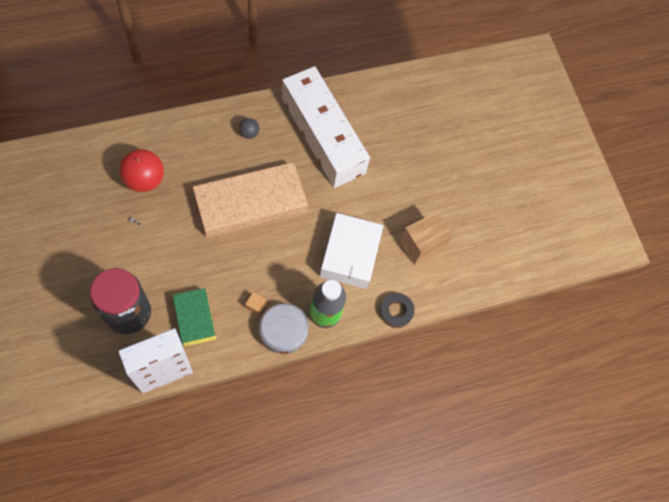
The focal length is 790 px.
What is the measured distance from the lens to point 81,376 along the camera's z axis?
1.341 meters

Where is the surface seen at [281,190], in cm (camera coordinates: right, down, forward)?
(-9.8, -11.1, 145.4)

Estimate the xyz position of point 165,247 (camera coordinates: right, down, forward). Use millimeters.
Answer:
(-305, -6, 1433)

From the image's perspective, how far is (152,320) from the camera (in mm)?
1385

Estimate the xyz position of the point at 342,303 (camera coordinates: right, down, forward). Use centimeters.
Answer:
(1.4, 8.7, 131.1)

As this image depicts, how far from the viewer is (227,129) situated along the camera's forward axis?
60.05 inches

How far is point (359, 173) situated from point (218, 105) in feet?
1.018

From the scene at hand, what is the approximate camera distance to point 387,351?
229.4 cm

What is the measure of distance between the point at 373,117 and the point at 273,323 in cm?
47.6

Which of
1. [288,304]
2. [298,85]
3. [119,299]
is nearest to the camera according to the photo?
[119,299]

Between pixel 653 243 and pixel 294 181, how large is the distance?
1504mm

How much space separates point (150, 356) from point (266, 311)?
244 mm

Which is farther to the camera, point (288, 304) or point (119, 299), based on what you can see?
point (288, 304)

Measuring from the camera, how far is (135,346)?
3.931 feet

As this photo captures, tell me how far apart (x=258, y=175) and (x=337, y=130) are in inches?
6.70

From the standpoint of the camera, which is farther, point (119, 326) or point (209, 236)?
point (209, 236)

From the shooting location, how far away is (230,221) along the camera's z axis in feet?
4.676

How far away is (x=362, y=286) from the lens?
56.13 inches

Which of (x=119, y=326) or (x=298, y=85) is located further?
(x=298, y=85)

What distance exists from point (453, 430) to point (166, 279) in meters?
1.135

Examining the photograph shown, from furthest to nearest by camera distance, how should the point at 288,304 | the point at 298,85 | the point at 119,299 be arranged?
the point at 298,85, the point at 288,304, the point at 119,299

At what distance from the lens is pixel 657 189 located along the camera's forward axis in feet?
8.384

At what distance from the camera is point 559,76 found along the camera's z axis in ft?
5.357
